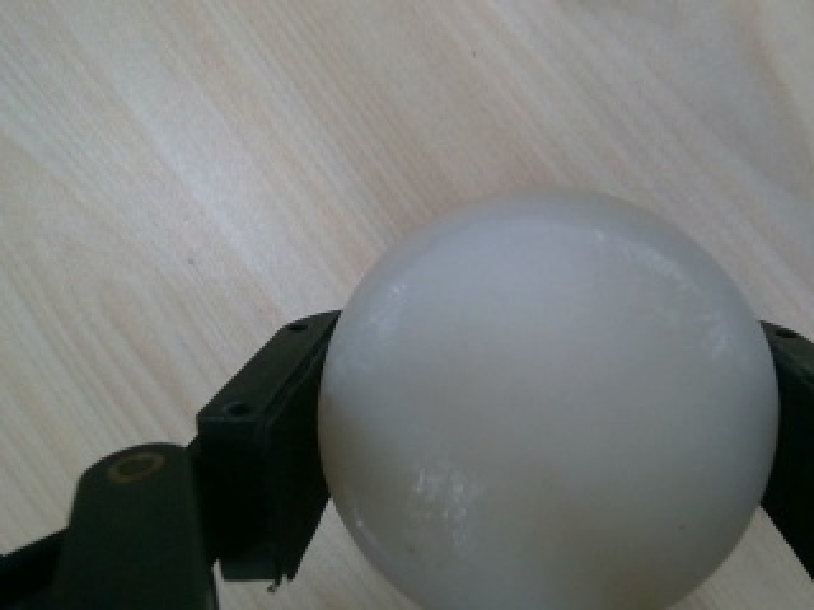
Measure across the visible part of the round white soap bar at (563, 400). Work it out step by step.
Physical size: about 6.4 cm
Endpoints: (321, 400), (777, 400)
Size in the image = 777 - 321 = 456 px
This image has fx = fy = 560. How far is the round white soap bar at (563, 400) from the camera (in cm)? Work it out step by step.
Distance = focal length * physical size / size in the image = 560 * 6.4 / 456 = 7.9 cm
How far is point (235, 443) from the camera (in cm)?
6.5
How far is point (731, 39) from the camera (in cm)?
14.0
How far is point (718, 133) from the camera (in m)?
0.142
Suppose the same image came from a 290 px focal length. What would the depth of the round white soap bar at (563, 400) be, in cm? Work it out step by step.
Distance = focal length * physical size / size in the image = 290 * 6.4 / 456 = 4.1 cm
